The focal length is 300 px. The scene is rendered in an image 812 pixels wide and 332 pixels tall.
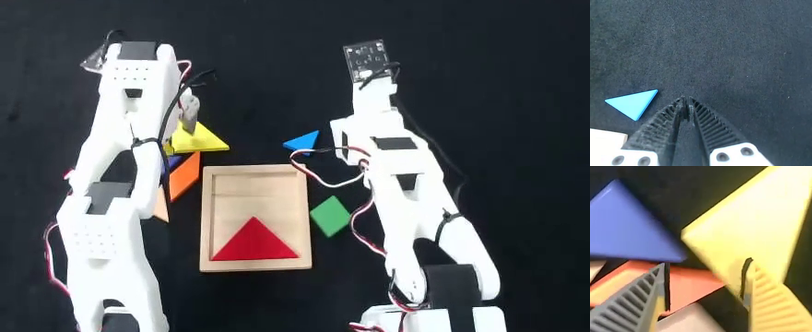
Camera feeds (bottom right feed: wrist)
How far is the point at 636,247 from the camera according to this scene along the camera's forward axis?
14.4 centimetres

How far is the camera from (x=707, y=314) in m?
0.170

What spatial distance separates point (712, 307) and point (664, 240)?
0.165 feet

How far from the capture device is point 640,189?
0.443 feet

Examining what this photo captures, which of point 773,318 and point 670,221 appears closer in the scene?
point 773,318

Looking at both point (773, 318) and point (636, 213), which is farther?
point (636, 213)

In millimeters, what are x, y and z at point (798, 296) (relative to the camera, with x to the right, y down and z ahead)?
(51, 25, 163)

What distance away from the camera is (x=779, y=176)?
12.6cm

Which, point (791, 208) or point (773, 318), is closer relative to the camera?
point (773, 318)

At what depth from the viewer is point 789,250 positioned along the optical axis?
144 millimetres

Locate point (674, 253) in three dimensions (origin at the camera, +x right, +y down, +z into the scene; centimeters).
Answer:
(-1.3, 0.2, 14.5)

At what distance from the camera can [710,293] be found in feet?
0.535

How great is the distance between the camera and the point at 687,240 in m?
0.144

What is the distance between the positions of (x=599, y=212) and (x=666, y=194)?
31 millimetres

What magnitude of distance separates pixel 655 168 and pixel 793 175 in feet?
0.194

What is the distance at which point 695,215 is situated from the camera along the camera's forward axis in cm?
14.1

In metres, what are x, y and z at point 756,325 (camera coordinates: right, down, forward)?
(0.018, 0.024, 0.098)

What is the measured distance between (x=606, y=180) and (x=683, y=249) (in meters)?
0.049

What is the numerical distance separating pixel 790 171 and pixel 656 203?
0.198ft

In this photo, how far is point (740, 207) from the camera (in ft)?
0.437
